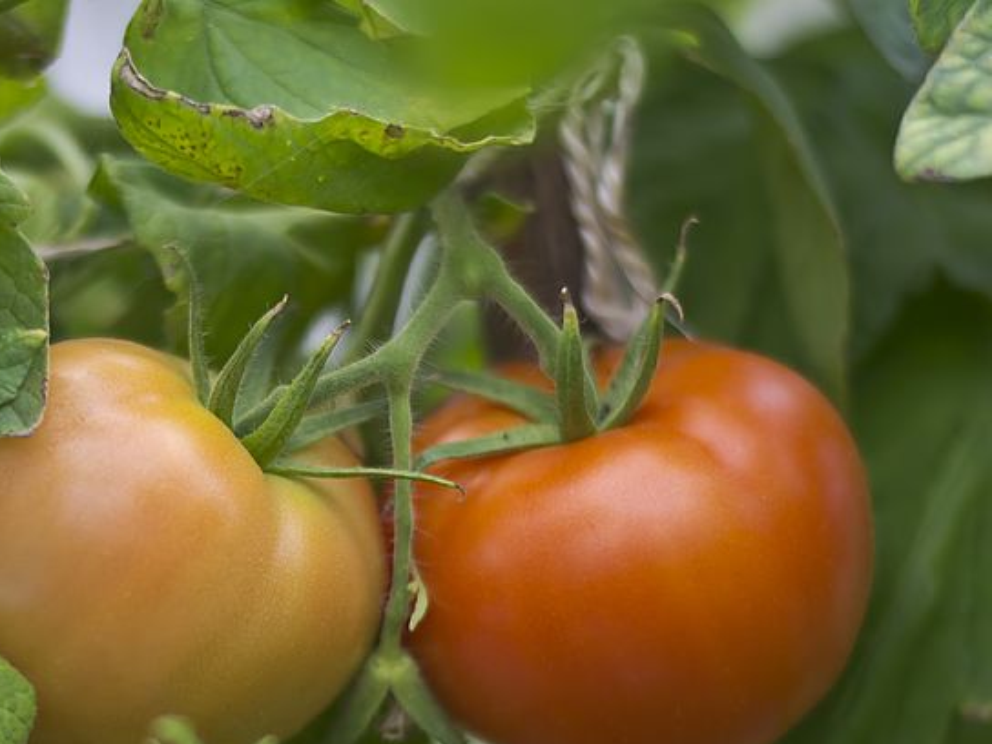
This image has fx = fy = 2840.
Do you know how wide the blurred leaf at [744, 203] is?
~3.9 centimetres

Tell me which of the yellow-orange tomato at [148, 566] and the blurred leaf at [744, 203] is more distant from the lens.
The blurred leaf

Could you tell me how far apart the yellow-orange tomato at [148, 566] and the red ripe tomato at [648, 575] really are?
~8.7 centimetres

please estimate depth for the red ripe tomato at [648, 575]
~46.2 centimetres

